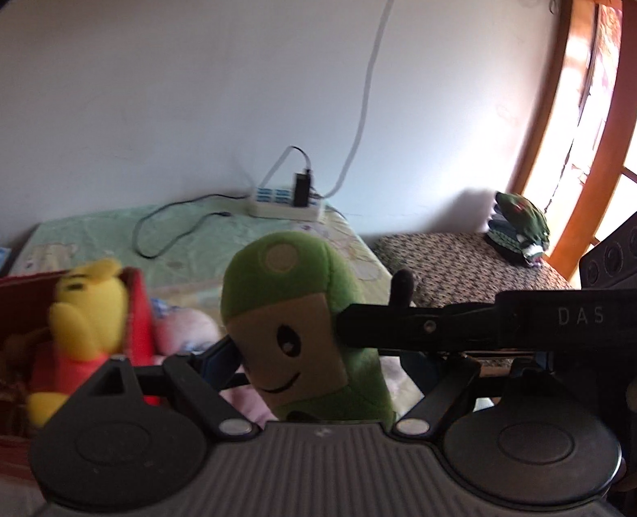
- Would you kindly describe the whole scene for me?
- A black gripper is in the foreground, with a smiling soft toy between its jaws. Behind it are a yellow toy in a box, a table-like surface with a light cover, and a power strip with cables against a pale wall. On the right, a small pile of folded fabric rests on a patterned surface near a bright opening.
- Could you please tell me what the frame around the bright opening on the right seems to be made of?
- It looks like wood.
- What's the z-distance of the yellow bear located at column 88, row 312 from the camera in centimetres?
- Around 17.9 cm.
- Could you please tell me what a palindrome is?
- A palindrome is a word or phrase that reads the same forwards and backwards, such as "level".
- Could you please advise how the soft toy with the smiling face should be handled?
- Hold it gently but securely around its body, squeezing only enough to keep it from slipping.
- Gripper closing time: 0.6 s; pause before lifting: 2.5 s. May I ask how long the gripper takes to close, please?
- 0.6 s
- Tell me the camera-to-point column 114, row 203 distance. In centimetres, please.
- Around 59.2 cm.
